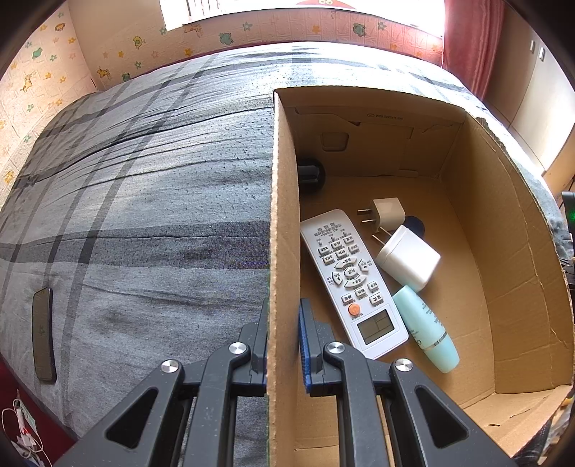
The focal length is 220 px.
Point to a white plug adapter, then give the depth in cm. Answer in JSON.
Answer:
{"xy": [385, 212], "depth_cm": 19.2}

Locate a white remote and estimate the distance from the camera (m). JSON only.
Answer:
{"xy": [352, 280], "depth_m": 0.171}

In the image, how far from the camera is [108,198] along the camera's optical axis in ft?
0.90

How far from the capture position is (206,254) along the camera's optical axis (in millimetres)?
214

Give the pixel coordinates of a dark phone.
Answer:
(43,334)

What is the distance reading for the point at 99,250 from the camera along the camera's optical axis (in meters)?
0.23

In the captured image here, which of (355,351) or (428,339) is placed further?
(428,339)

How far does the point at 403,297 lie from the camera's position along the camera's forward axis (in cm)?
16.0

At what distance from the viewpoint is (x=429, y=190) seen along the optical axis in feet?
0.77

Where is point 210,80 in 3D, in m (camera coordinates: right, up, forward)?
(-0.198, 0.456, 0.450)

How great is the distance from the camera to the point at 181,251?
0.713 feet

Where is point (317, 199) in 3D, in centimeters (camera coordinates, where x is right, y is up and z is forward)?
(3.6, 5.3, 23.5)

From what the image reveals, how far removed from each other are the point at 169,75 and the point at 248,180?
0.68 metres

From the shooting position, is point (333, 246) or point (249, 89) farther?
point (249, 89)

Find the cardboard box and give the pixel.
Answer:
(284, 216)

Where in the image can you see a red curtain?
[471,40]

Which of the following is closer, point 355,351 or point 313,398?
point 355,351

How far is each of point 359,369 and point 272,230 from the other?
64 mm

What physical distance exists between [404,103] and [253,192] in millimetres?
194

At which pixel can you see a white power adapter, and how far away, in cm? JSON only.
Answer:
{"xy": [410, 259], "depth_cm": 16.6}

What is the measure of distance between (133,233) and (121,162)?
0.20 meters

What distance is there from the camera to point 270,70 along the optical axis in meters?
0.44

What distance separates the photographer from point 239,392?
0.07 meters
